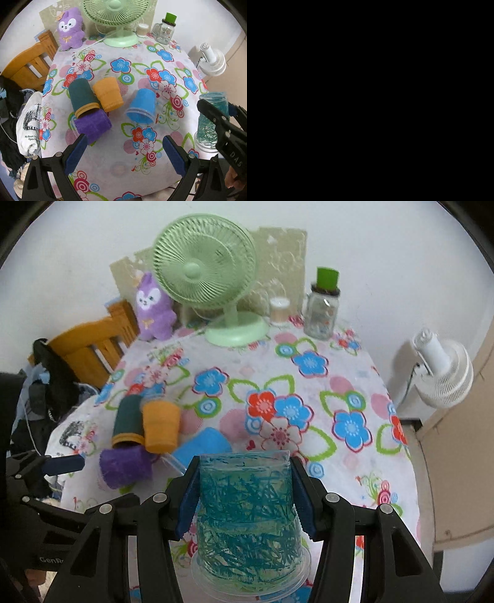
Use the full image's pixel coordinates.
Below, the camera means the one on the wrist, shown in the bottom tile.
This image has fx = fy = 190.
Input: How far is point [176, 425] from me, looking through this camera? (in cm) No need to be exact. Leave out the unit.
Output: 29
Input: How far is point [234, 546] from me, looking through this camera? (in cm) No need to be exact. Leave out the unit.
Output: 7
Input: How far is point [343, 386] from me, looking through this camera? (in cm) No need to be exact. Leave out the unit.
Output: 35
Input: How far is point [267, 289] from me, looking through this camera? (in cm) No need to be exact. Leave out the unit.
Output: 47
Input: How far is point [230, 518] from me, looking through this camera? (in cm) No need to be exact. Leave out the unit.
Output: 8
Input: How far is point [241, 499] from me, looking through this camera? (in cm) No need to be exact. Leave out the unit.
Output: 8
